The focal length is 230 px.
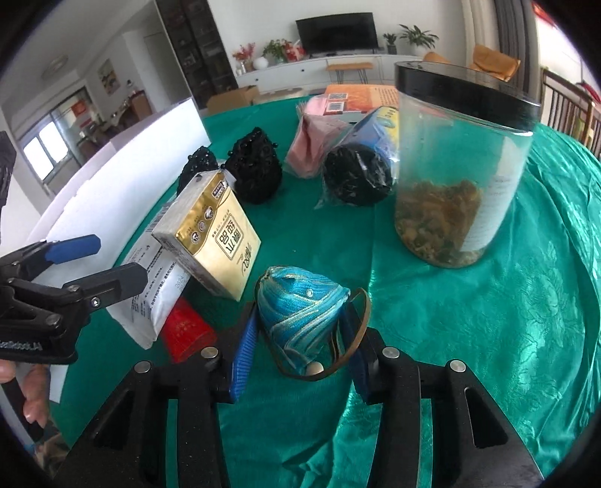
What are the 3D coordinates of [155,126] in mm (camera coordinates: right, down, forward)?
(-210, -180, 258)

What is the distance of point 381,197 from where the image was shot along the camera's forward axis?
162mm

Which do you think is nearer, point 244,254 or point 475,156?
point 475,156

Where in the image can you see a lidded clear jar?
(458,165)

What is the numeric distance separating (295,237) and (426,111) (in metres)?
0.140

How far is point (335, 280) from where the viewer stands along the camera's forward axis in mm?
161

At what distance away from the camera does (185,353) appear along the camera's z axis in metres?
0.124

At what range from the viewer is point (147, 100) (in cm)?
278.8

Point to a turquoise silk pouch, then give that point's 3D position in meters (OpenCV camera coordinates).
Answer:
(301, 311), at (0.001, 0.026, 0.096)

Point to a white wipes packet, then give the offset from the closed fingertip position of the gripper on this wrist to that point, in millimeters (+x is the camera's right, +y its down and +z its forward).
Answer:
[150,296], offset (-96, -6, -3)

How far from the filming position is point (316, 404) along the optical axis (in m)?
0.112

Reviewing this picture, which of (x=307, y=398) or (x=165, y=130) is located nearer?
(x=307, y=398)

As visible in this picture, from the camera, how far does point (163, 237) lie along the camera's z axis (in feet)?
0.373

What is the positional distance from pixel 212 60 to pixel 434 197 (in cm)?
346.4

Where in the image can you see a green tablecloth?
[507,319]

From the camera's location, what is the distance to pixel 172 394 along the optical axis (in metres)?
0.060

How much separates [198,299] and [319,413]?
0.415 ft

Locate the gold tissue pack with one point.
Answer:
(214, 244)

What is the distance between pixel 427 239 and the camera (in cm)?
13.2

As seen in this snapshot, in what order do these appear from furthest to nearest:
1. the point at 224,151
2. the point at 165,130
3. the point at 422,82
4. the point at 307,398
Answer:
the point at 224,151 > the point at 165,130 > the point at 307,398 > the point at 422,82

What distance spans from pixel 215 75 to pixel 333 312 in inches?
137.11

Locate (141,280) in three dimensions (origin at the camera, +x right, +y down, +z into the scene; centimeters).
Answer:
(-9.3, 1.8, 11.3)
